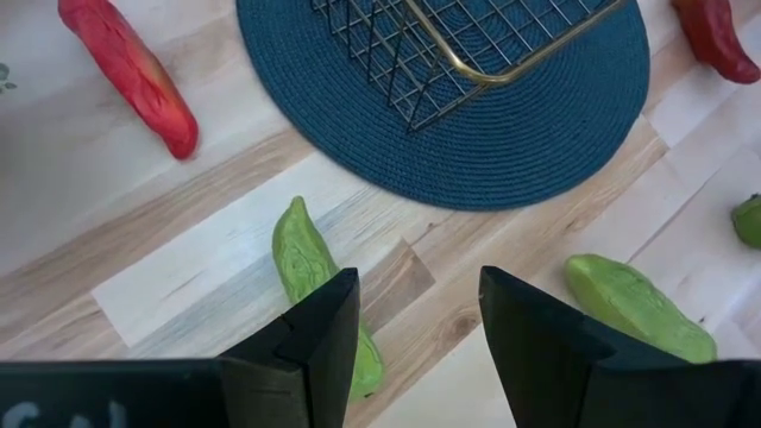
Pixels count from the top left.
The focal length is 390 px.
how far left right up down to get on the light green vegetable at 620,297
Measure in cm.
right 15.5 centimetres and down 8.9 centimetres
Distance from the jaw tips to the light green vegetable at 620,297 along the approach axis, in cm?
about 13.8 centimetres
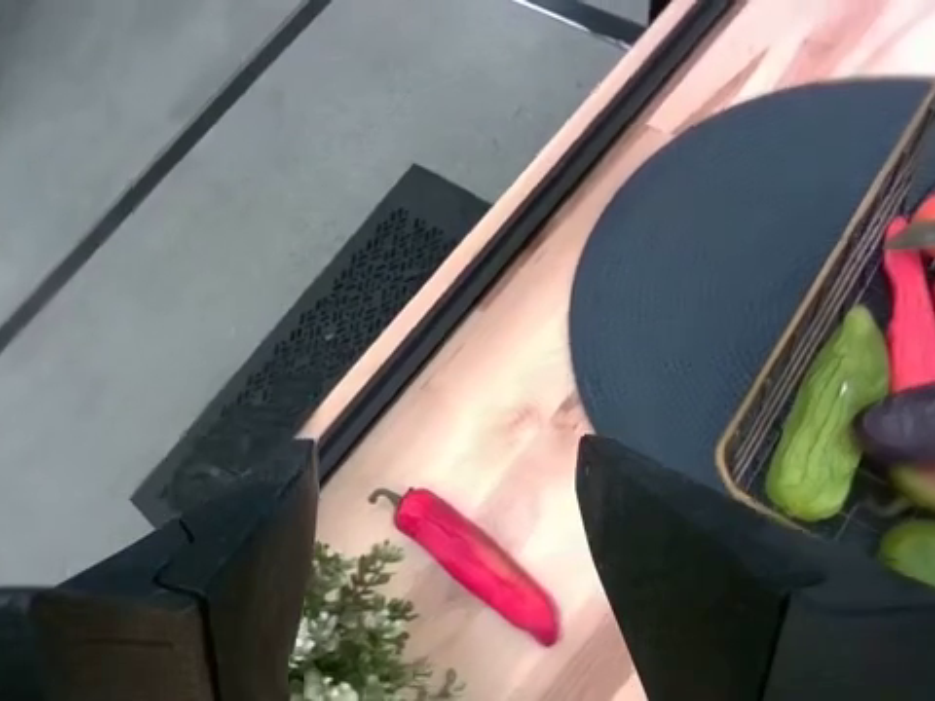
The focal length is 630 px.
how far left right up down to get on the red pepper at 466,552
Measure in cm.
right 3.7 centimetres and down 19.0 centimetres
Distance from the jaw tips to the leafy plant at 349,664 along the approach axis, in cm?
about 11.9 centimetres
